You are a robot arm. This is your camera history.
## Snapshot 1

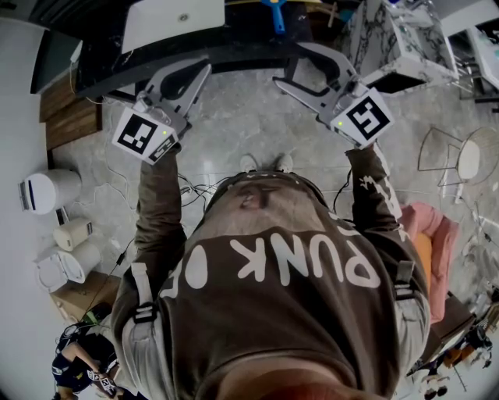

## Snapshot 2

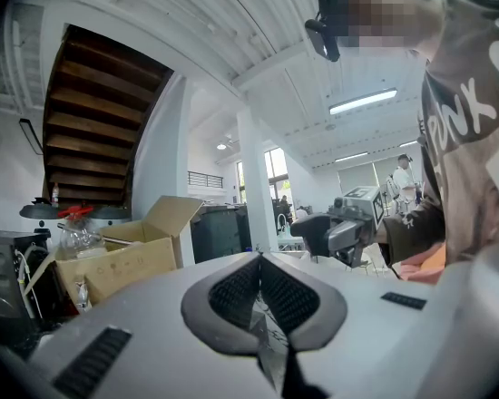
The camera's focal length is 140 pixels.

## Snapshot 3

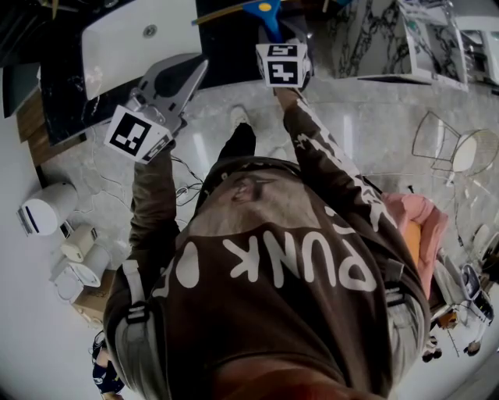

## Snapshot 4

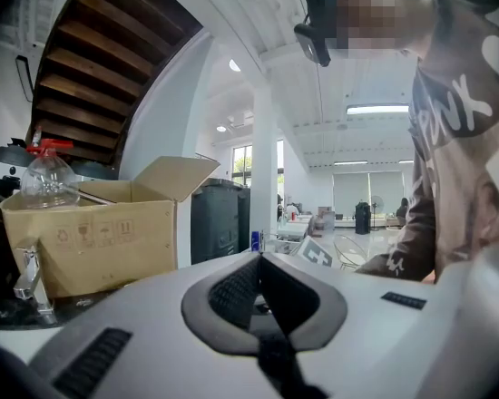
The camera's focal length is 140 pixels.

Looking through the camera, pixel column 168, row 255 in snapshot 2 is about 0.62 metres away.
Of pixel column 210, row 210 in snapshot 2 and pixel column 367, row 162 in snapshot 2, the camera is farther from pixel column 367, row 162 in snapshot 2.
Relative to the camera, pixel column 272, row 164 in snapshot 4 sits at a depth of 1.45 metres.
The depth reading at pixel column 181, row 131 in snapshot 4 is 0.78 metres.
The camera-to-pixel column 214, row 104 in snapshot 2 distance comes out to 2.64 metres.
